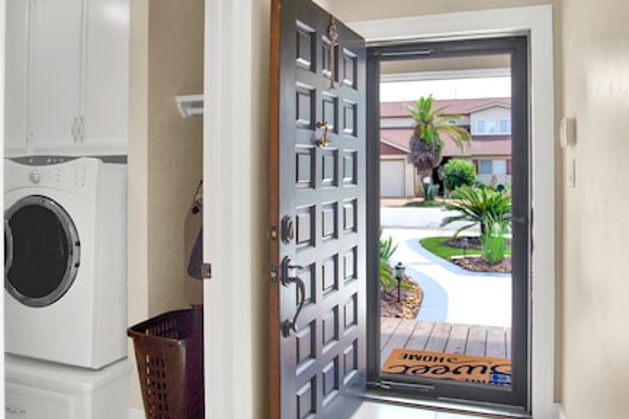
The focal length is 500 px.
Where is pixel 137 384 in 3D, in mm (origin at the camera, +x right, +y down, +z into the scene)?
(-898, 894, 2716)

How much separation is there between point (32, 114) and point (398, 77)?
210cm

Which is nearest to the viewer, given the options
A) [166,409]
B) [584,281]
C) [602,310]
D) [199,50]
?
[602,310]

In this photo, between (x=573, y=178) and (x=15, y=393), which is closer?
(x=573, y=178)

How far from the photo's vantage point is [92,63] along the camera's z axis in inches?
109

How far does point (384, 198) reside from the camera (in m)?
3.01

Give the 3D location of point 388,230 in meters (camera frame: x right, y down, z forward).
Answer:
(0.46, 0.13, 3.05)

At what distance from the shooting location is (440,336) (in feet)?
10.4

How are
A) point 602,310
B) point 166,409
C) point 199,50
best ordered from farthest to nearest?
point 199,50
point 166,409
point 602,310

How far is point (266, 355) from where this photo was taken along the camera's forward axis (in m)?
2.15

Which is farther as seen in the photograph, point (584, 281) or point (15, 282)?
point (15, 282)

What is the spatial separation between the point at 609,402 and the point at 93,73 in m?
2.78

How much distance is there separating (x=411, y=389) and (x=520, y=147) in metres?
1.51

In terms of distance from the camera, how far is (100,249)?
8.44 feet

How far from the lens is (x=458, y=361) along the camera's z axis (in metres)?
3.03

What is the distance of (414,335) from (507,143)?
137 centimetres

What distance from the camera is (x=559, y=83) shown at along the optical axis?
239 centimetres

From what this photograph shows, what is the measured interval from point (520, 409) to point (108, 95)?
2.80 meters

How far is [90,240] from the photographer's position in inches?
99.9

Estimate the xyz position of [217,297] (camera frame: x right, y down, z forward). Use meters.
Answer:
(-0.36, 0.32, 1.92)

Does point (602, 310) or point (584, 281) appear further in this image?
point (584, 281)

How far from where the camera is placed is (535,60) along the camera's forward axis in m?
2.44

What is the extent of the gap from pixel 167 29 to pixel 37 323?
1.61 meters
